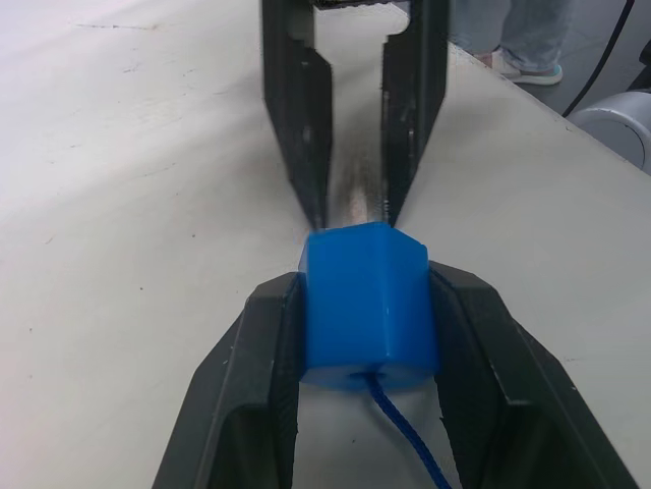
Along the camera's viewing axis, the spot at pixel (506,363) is 2.5 inches out.
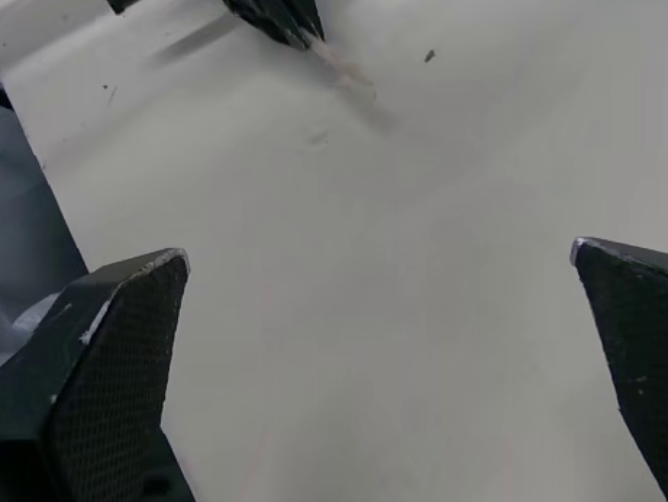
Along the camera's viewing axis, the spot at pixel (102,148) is 10.0 inches out.
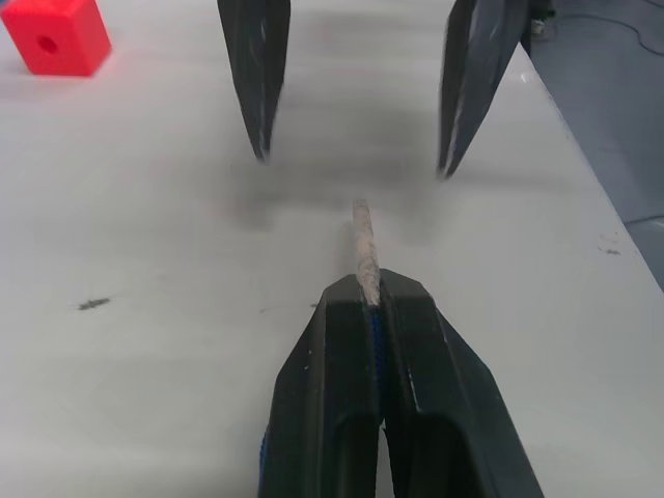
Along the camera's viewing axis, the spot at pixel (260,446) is 3.4 inches out.
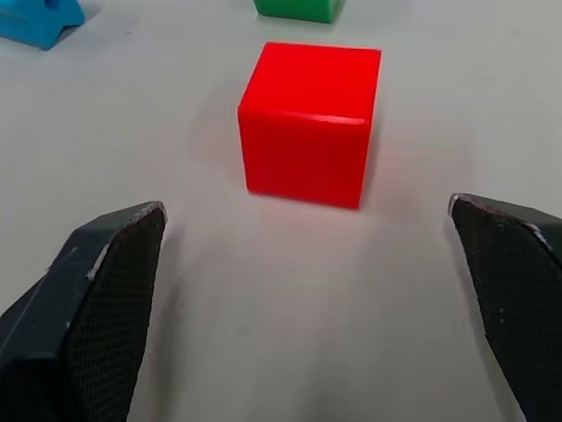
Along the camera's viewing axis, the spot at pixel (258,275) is 4.2 inches out.
